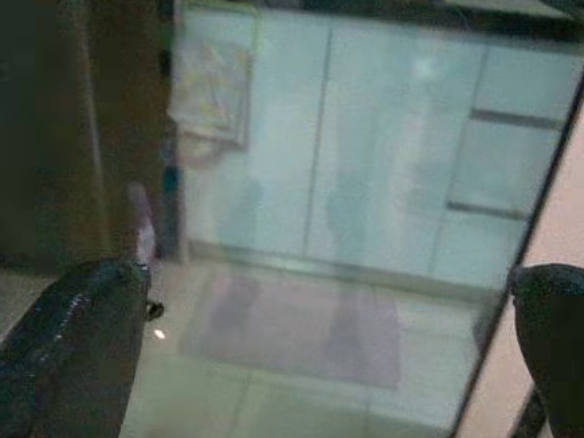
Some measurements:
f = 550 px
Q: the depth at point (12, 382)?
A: 6.2 cm
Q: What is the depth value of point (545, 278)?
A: 9.2 cm
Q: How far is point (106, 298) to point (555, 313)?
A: 7.0 cm
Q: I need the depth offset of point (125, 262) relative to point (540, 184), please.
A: -38.6 cm
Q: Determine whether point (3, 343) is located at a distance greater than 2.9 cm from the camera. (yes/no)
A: Yes
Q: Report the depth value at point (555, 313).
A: 8.7 cm
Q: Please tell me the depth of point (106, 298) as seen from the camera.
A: 8.0 cm
